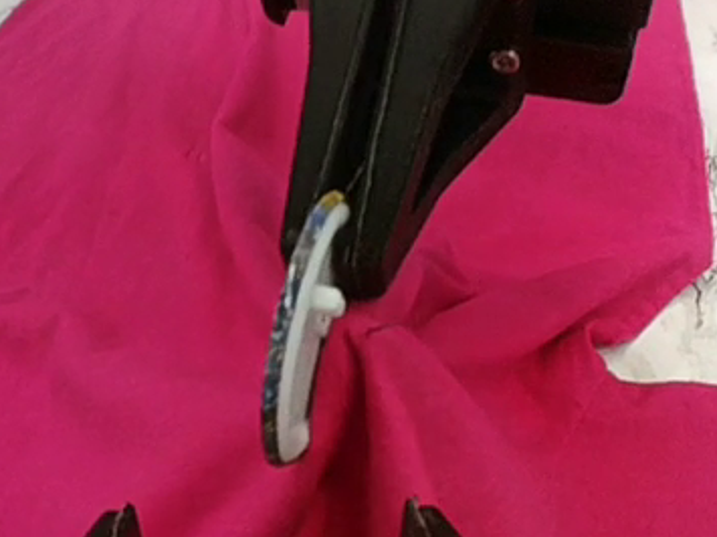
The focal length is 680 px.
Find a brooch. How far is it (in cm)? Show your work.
Position in the image: (299, 330)
Opposite edges: (273, 463), (338, 195)
Apparent size = √((338 - 273)² + (463 - 195)²) = 276 px
Real size ≈ 4.0 cm
Depth = focal length × real size / apparent size = 680 × 4.0 / 276 = 9.9 cm
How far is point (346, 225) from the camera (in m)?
0.105
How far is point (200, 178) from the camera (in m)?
0.298
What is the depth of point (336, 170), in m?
0.107
